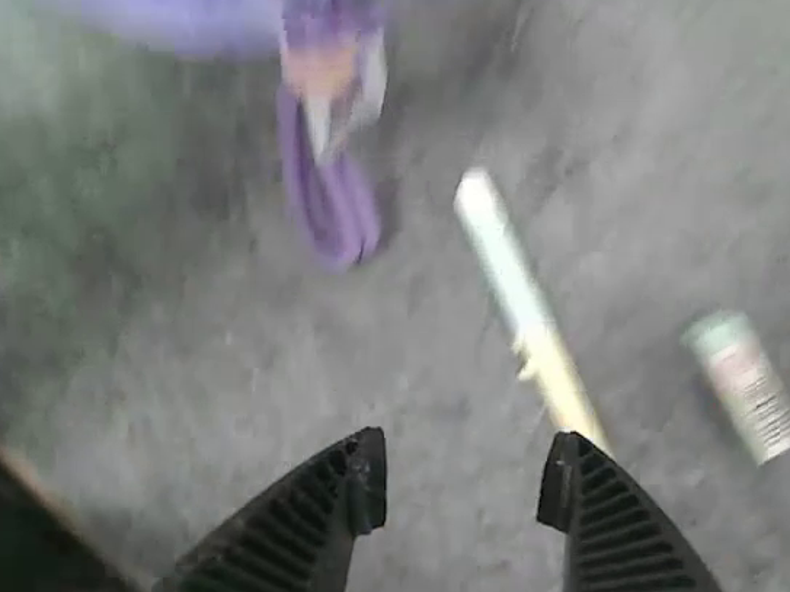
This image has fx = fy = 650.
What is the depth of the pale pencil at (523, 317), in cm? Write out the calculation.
Actual size ≈ 1.7 cm
Endpoints: (506, 325), (549, 307)
Size in pixels = √((549 − 506)² + (325 − 307)²) = 47 px
Depth = focal length × actual size / size in pixels = 650 × 1.7 / 47 = 23.5 cm
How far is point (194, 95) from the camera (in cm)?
22.6
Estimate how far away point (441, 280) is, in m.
0.242
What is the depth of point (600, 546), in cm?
9.7
